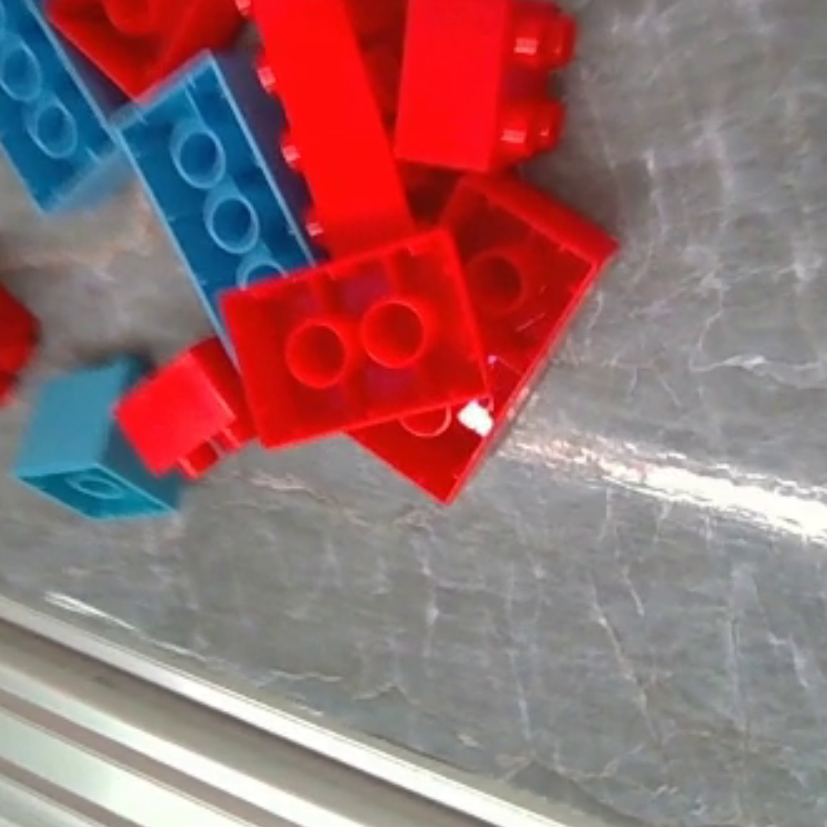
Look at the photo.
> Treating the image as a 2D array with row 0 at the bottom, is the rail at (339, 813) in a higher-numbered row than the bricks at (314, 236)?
no
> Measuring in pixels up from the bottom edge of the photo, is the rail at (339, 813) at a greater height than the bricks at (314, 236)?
no
